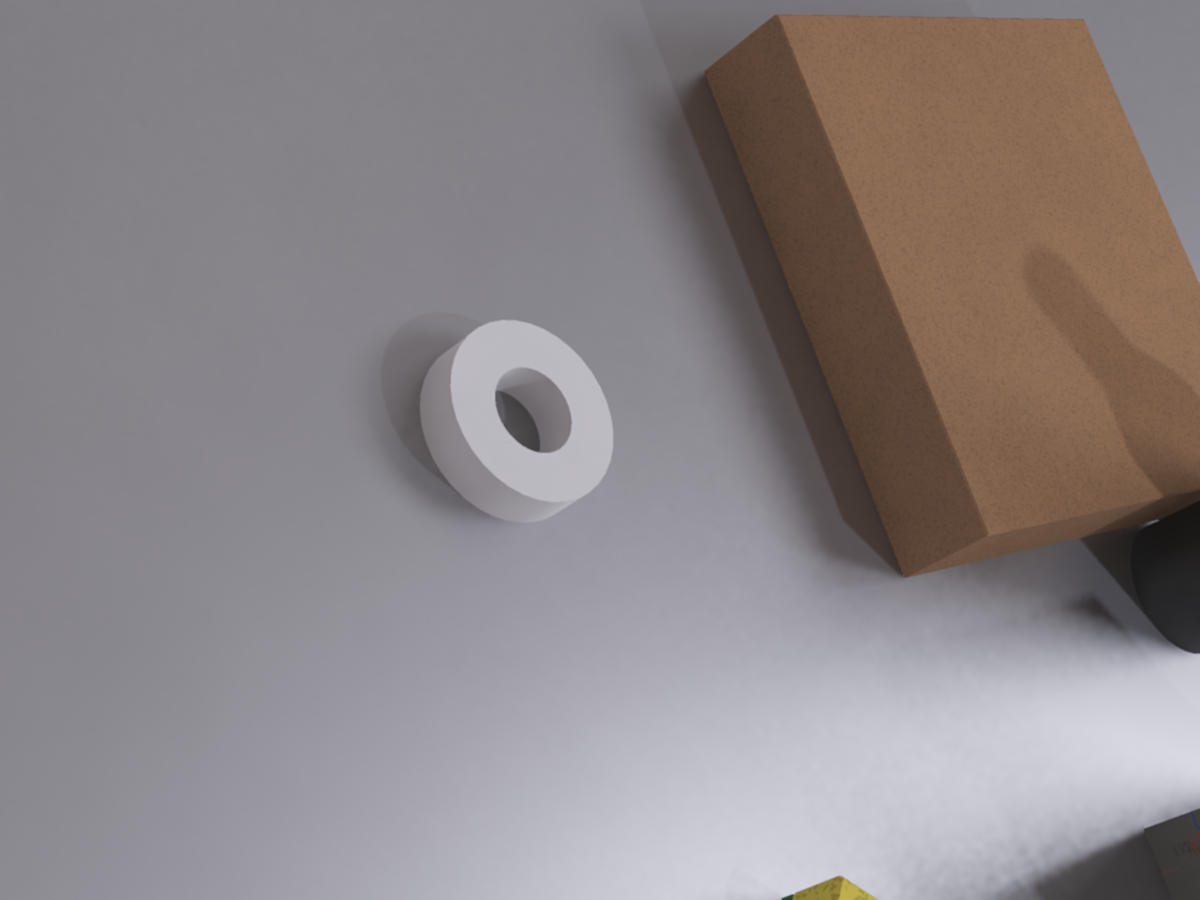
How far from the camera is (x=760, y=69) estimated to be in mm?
950

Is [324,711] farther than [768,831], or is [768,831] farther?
[768,831]

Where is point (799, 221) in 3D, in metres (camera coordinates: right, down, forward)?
(0.079, -0.090, 0.944)

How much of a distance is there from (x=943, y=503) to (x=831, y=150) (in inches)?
5.65

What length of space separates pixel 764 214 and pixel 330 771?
0.331 metres

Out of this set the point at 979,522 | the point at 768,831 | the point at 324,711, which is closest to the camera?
the point at 324,711

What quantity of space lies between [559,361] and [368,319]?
69 mm

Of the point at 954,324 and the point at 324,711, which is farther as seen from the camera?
the point at 954,324

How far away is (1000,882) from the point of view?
89.2cm

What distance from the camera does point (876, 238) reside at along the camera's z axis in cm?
92.3

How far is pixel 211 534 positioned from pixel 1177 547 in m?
0.443

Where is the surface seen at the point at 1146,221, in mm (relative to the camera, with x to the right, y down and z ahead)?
(238, -99, 1043)

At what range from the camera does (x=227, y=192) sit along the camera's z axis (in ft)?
2.616

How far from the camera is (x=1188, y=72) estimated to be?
3.960 feet

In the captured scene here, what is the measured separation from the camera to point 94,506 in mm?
718

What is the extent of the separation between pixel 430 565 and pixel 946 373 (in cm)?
23.8

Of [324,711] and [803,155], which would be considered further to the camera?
[803,155]

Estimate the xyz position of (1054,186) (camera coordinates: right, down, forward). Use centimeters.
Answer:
(19.2, -11.1, 101.0)

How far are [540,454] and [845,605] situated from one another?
15.5 centimetres

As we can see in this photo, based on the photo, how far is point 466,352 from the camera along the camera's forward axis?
0.808m

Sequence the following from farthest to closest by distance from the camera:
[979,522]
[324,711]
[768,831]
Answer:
[979,522] > [768,831] > [324,711]

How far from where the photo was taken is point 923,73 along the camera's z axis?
98.5cm

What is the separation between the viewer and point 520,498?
80.1cm
